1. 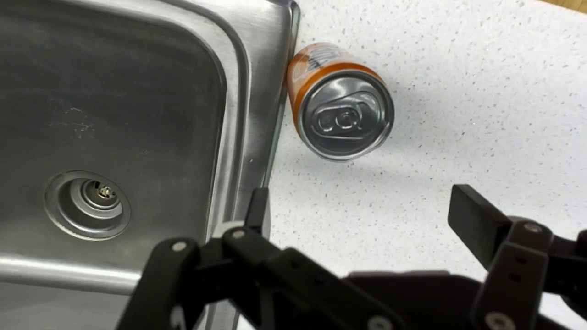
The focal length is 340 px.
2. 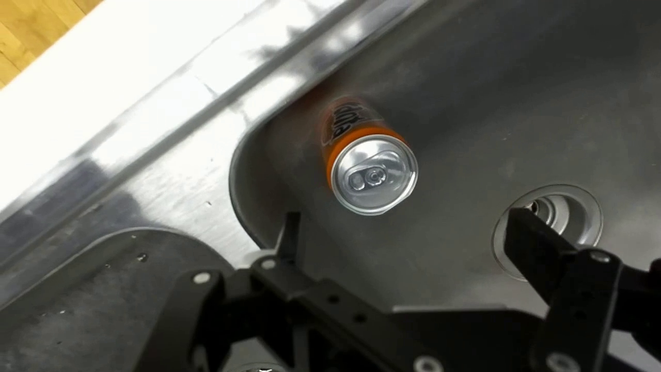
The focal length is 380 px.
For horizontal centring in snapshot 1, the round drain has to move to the right.
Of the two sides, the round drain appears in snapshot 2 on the right.
